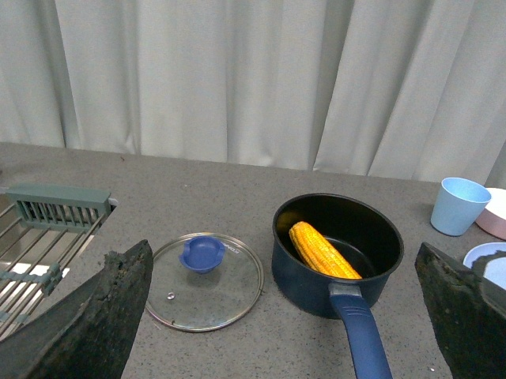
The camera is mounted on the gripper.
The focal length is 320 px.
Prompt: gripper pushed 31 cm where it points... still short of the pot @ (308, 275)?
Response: No

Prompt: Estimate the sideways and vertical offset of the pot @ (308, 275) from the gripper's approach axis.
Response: 2.2 in to the right, 7.7 in down

